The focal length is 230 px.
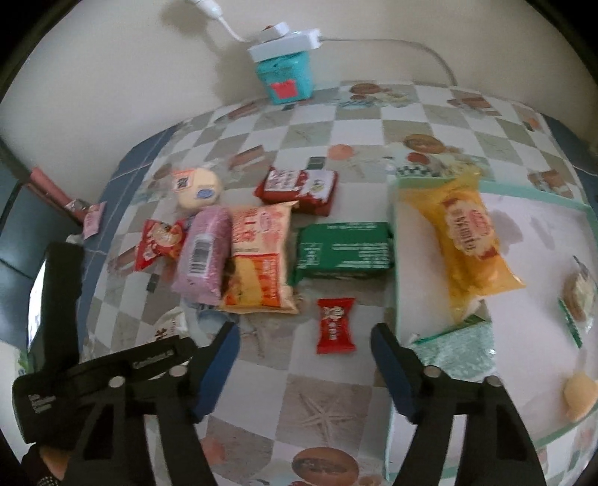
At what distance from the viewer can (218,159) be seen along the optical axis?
30.7 centimetres

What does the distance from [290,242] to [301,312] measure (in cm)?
5.7

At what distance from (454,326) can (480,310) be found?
0.078 ft

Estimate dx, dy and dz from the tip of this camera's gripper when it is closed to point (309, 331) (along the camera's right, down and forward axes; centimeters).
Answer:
(0.4, 1.7, 4.7)

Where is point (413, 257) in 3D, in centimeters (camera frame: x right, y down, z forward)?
(9.0, -0.5, 17.2)

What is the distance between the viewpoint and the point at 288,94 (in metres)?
0.316

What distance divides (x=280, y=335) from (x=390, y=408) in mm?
106

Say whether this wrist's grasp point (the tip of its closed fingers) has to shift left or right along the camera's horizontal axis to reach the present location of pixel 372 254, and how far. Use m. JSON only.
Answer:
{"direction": "right", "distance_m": 0.049}

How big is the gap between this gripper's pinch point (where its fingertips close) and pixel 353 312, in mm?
58

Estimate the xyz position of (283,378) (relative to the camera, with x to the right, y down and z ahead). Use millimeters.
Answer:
(-15, 91, 165)

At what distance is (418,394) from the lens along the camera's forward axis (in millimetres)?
62

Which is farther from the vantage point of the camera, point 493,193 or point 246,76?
point 246,76

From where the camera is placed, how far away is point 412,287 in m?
0.164

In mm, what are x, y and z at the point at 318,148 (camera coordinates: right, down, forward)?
(20, -140, 256)

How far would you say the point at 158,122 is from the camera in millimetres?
449

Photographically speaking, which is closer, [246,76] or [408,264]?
[408,264]

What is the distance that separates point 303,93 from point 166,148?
31.5 cm

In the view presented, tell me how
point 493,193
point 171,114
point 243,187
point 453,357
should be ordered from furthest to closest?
point 171,114 → point 243,187 → point 493,193 → point 453,357

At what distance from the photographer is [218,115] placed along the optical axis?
0.386m

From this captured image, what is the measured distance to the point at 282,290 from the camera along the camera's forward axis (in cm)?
17.3

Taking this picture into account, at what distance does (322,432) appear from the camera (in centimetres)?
14.0

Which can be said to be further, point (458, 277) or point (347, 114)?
point (347, 114)

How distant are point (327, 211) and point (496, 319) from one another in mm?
179

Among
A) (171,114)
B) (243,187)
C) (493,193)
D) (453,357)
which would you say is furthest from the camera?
(171,114)

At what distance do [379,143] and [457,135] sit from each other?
11.4cm

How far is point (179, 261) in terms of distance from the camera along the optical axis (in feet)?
0.636

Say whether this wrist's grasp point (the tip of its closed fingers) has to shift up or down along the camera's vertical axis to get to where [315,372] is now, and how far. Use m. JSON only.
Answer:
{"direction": "down", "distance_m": 0.046}
